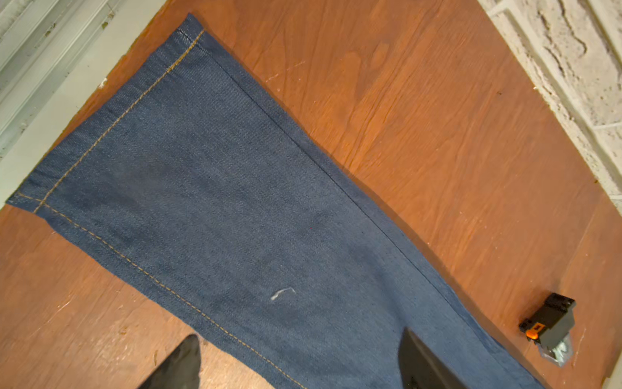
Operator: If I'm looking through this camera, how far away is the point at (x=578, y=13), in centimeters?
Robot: 26.9
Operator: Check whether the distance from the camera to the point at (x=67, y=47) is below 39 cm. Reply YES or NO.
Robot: YES
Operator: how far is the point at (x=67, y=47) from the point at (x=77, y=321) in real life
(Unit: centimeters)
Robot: 18.0
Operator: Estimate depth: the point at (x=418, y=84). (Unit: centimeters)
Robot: 26.0
